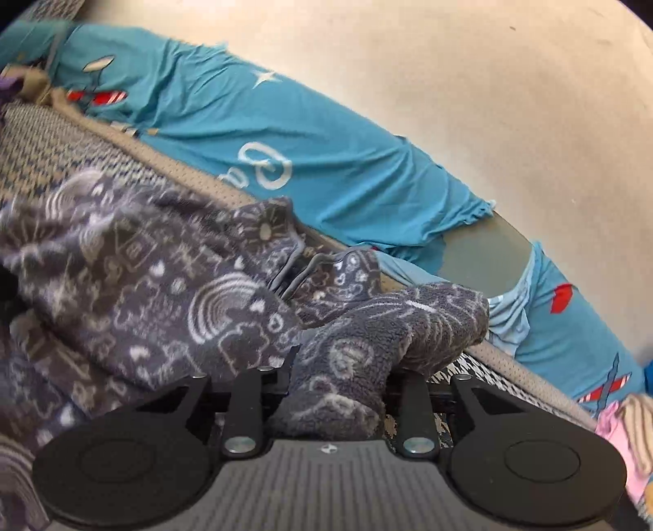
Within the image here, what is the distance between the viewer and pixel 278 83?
33.3 centimetres

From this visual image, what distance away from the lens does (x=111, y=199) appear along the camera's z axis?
198mm

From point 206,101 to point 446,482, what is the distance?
440mm

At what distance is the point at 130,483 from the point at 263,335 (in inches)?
6.09

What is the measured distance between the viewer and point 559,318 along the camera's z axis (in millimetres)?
384

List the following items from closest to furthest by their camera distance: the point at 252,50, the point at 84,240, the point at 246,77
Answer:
the point at 84,240 < the point at 246,77 < the point at 252,50

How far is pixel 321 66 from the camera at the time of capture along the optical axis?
1.232ft

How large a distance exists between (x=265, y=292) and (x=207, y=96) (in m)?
0.30

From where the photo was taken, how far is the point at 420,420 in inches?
2.62

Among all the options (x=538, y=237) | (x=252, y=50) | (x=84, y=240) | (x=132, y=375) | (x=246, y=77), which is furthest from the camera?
(x=538, y=237)

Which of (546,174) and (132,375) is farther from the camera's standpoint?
(546,174)

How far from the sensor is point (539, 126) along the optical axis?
13.91 inches

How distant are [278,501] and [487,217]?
15.69 inches

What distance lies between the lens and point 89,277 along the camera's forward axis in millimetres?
148

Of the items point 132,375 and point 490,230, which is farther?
point 490,230

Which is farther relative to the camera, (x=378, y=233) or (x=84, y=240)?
(x=378, y=233)

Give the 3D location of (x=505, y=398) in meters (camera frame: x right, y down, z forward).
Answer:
(0.050, 0.032, 0.071)

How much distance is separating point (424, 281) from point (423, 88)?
287 millimetres

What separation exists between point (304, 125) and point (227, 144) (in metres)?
0.10

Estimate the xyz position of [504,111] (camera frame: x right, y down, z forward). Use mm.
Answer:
(273, -267, 358)

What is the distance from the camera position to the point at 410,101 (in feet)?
1.25

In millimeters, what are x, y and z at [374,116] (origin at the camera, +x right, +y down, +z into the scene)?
(67, -247, 400)

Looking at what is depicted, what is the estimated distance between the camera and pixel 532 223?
0.42 m
